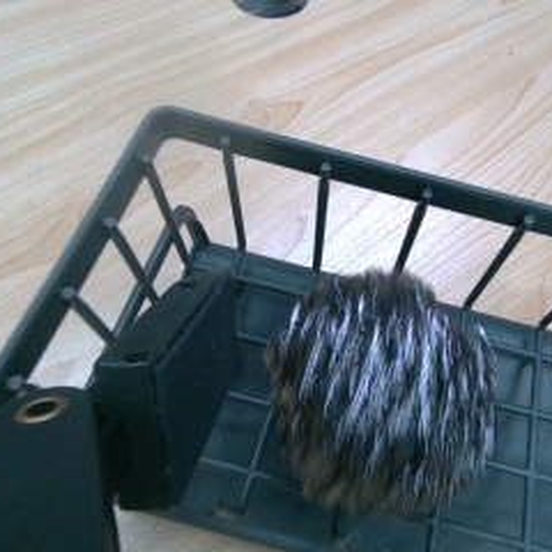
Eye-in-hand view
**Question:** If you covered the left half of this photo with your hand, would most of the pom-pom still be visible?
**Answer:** yes

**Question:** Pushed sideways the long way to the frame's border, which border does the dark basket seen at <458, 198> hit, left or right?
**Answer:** left

